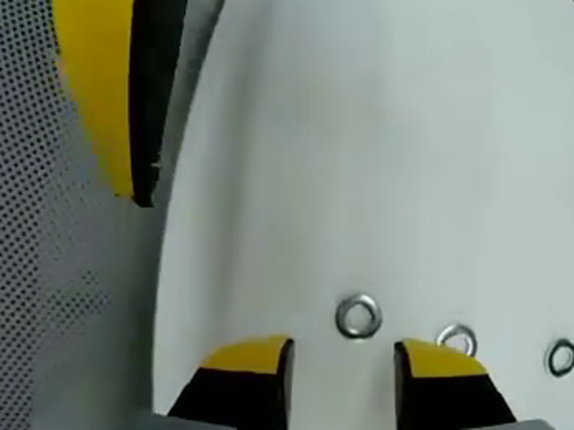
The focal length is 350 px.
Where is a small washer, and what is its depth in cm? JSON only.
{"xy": [359, 301], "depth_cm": 14.1}
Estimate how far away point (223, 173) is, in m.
0.16
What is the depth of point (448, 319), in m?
0.14
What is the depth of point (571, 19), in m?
0.18
